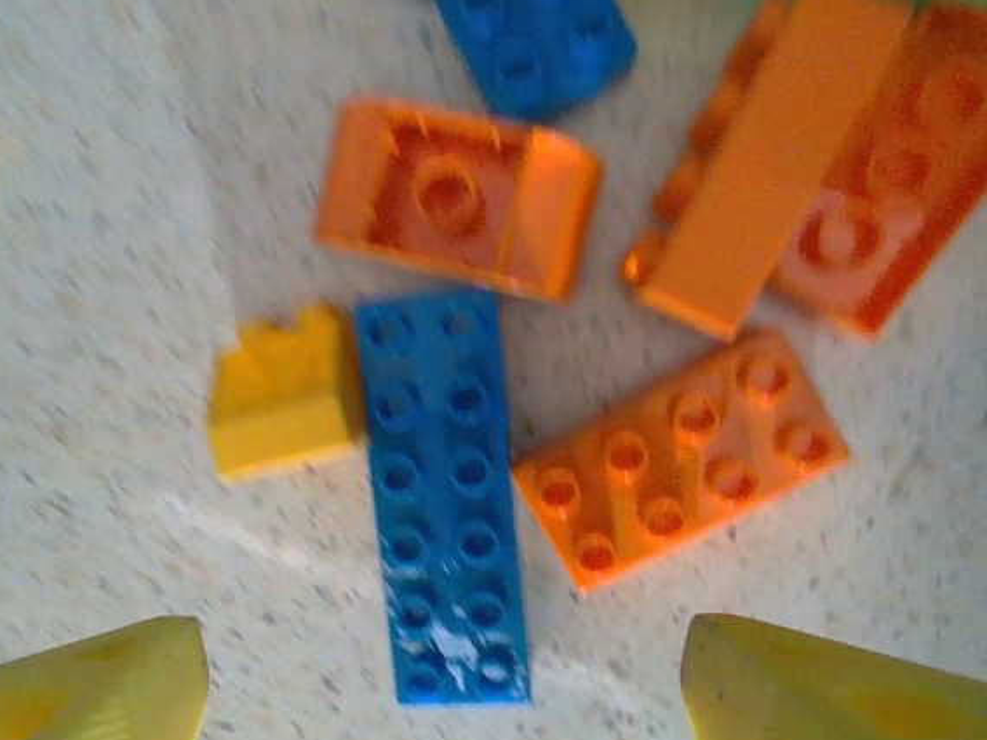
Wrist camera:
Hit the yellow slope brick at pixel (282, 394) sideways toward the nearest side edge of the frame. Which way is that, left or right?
Left.

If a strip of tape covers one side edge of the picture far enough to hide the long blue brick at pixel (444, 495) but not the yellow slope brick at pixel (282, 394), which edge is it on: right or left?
Right.

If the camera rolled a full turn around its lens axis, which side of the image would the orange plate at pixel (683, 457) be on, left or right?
Right.

